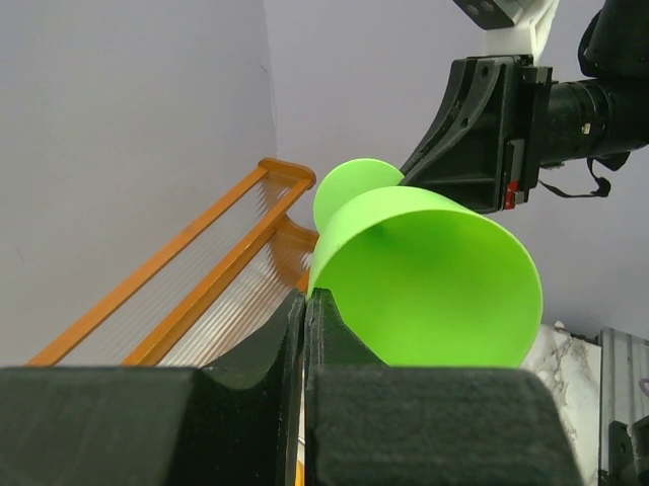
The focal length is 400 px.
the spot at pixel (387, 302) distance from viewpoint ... 188 mm.
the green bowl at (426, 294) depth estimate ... 184 mm.
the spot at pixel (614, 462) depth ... 585 mm.
